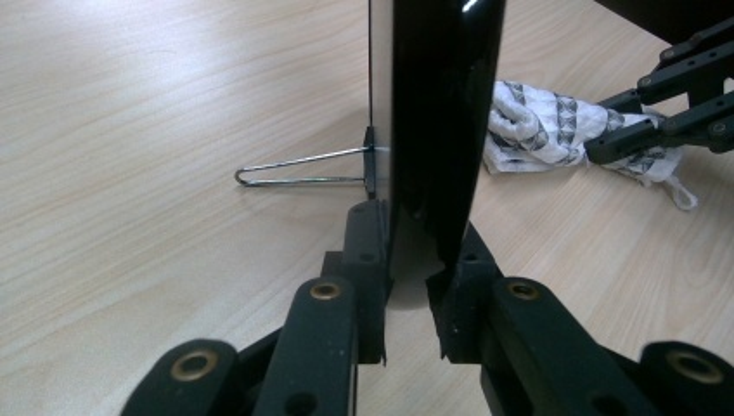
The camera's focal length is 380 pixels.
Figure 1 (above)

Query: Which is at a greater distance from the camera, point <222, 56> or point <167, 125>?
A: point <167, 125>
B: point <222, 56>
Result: B
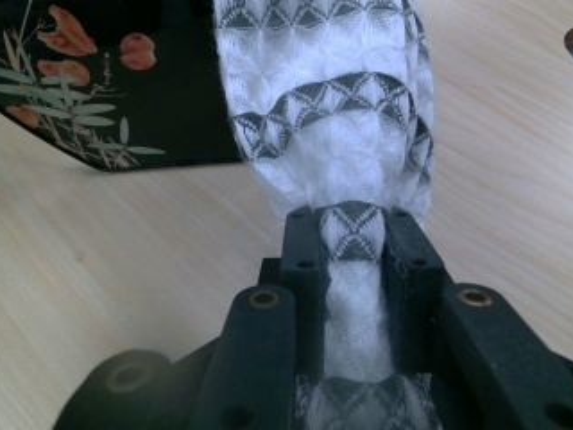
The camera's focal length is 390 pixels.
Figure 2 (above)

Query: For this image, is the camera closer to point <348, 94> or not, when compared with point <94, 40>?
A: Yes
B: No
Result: A
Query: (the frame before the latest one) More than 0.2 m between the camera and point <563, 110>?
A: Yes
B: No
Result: A
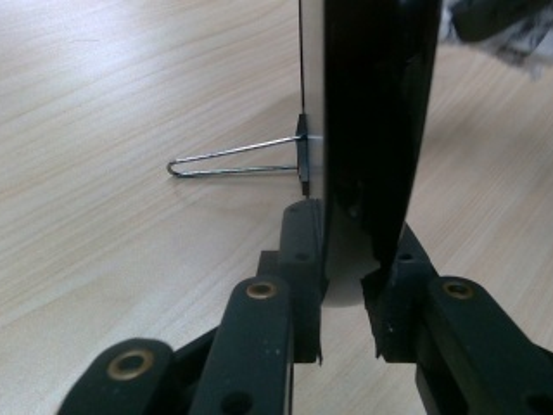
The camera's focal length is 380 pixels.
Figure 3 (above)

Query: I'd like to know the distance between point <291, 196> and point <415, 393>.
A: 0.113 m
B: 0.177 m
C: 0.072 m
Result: A
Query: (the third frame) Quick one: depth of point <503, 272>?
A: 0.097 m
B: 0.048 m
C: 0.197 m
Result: C
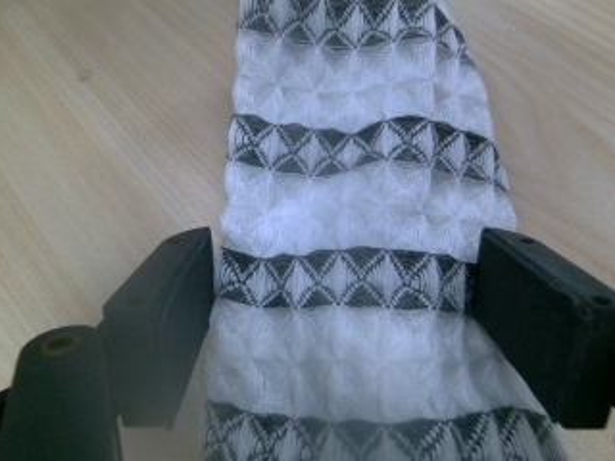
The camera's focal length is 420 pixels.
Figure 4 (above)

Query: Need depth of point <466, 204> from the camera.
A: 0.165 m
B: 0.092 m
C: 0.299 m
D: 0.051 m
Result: B
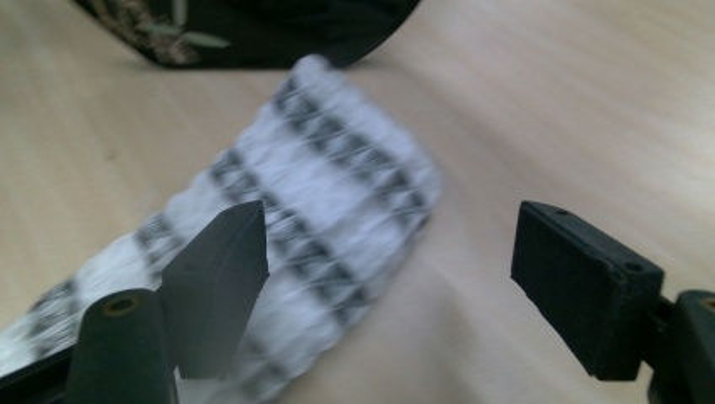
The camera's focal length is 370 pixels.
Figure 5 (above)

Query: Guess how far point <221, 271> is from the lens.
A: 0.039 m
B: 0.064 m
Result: B
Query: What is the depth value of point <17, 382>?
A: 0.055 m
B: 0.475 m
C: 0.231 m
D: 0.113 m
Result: A
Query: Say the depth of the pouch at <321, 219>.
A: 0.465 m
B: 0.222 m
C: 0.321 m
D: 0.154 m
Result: D
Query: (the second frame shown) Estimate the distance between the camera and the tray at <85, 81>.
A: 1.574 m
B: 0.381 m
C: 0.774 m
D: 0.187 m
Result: D
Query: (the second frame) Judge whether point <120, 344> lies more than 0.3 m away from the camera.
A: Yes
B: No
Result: B
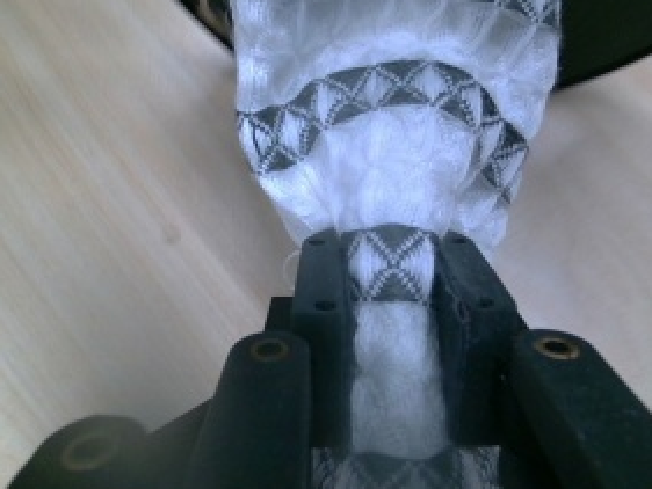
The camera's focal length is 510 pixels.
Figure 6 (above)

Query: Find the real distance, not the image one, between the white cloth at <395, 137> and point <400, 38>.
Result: 0.020 m
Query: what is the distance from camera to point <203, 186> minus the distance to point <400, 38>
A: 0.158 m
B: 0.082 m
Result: B
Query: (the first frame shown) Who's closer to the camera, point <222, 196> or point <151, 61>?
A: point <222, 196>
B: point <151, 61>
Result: A
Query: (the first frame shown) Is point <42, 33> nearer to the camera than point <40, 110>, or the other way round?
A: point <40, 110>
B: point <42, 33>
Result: A
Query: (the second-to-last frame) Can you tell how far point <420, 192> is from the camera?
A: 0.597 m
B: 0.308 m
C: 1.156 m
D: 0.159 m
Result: D
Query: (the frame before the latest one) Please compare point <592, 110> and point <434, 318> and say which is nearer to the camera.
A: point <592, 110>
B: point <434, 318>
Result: B
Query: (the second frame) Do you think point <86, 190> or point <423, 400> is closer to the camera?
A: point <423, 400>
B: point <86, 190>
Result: A
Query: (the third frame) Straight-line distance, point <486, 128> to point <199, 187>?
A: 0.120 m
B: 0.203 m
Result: B
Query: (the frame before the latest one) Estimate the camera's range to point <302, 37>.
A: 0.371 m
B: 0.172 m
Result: B
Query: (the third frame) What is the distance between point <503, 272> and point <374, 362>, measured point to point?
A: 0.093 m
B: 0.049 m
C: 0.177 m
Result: A
